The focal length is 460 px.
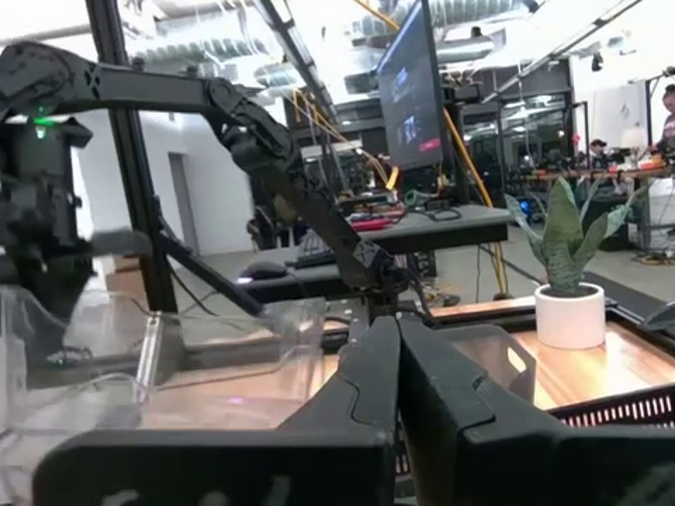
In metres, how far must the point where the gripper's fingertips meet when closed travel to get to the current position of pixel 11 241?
0.413

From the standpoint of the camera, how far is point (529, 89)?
462.1 centimetres

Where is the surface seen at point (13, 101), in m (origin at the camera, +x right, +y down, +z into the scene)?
(-0.283, -0.132, 0.406)

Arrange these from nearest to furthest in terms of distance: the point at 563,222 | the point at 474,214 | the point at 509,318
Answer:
the point at 563,222 → the point at 509,318 → the point at 474,214

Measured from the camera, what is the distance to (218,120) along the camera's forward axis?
56.8 cm

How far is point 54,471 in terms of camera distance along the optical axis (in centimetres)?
3.6

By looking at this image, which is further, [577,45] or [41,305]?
[577,45]

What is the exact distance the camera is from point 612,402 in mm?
401

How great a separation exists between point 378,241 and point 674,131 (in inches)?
144.66

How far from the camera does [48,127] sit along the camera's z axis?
0.428 metres

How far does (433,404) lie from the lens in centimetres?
7.3

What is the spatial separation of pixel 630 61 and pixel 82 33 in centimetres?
486.4

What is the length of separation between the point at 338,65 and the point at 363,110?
496mm

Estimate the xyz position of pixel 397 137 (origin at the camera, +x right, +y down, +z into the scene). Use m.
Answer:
(0.177, -0.341, 1.336)

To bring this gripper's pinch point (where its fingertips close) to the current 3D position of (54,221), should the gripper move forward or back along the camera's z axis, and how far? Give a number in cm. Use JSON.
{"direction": "forward", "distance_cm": 30.4}

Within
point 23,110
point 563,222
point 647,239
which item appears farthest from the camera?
point 647,239

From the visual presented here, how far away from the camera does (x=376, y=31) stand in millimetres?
4395

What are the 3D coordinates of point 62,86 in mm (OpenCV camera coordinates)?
(-256, -156, 432)

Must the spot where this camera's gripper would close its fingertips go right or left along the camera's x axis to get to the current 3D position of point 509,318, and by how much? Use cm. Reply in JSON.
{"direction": "right", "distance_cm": 27.3}

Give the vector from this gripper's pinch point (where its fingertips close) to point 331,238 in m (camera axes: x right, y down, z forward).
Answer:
(-0.023, -0.041, 0.583)

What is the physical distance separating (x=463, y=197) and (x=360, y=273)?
2.272 ft

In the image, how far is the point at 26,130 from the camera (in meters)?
0.414

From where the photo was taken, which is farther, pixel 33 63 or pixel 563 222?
pixel 563 222

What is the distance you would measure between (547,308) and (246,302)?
1.489 feet

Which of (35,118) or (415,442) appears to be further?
(35,118)

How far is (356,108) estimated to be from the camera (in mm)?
4603

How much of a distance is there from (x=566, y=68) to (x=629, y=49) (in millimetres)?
564
